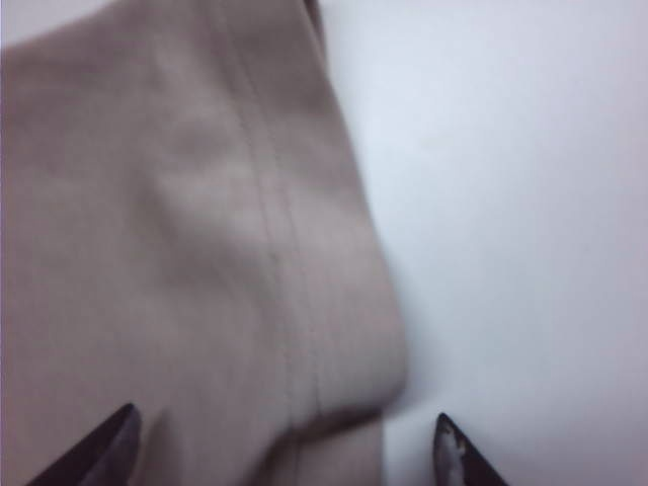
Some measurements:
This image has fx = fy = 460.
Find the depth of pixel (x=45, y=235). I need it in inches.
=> 5.0 in.
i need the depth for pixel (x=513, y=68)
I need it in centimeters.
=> 10.8 cm.
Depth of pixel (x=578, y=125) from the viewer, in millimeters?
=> 105 mm.
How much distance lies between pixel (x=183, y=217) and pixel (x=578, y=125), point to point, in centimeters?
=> 9.5 cm.
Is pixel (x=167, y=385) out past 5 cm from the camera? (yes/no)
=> Yes.
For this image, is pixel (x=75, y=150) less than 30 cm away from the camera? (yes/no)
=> Yes.
